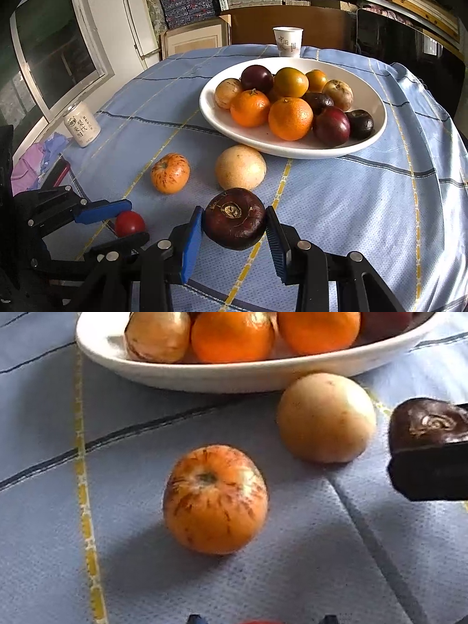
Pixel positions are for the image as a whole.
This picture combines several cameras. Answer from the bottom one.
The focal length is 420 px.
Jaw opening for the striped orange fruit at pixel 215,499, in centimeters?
It measures about 3.8 centimeters.
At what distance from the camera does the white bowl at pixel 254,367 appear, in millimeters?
It's 183 millimeters away.
